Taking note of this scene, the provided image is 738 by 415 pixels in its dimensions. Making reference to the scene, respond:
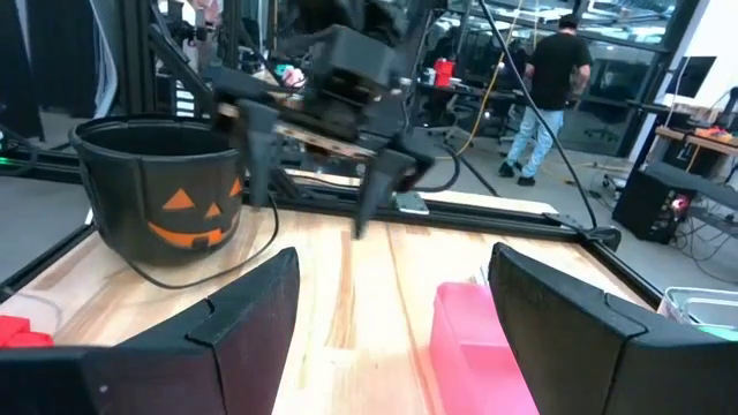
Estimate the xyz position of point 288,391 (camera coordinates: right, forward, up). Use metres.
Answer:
(-0.062, 0.295, -0.149)

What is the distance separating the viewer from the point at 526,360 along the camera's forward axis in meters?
0.094

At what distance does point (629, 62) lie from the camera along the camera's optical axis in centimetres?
463.1

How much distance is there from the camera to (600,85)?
15.603 ft

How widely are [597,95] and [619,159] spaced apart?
3.071 ft

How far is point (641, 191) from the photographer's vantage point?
301.7cm

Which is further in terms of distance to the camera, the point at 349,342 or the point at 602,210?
the point at 602,210

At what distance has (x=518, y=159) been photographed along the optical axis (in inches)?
152.43

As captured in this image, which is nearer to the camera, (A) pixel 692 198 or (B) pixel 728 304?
(B) pixel 728 304

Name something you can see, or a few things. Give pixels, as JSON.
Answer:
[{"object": "person", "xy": [543, 85]}]

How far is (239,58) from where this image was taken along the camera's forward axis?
1.677 meters

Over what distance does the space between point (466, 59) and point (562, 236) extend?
4.188 m

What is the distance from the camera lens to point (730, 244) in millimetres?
2838

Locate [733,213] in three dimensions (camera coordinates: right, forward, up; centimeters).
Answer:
(285.3, 288.6, -8.0)

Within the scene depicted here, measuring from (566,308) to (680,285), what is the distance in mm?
3036

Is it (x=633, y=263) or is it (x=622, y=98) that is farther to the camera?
(x=622, y=98)

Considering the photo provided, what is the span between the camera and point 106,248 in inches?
16.65

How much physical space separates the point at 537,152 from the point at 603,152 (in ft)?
6.631
